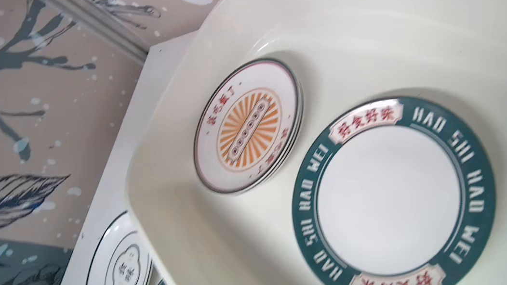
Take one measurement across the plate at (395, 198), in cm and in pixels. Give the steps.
True size ≈ 17.7 cm
Opposite edges: (293, 221), (493, 182)
Size in pixels = √((493 − 293)² + (221 − 182)²) = 204 px
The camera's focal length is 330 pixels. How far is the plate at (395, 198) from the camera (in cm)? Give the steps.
Depth = focal length × true size ÷ size in pixels = 330 × 17.7 ÷ 204 = 28.6 cm
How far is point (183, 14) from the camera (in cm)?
65.3
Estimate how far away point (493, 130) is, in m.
0.26
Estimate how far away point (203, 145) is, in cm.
46.1
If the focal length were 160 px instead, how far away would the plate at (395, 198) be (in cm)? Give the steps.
Depth = focal length × true size ÷ size in pixels = 160 × 17.7 ÷ 204 = 13.9 cm
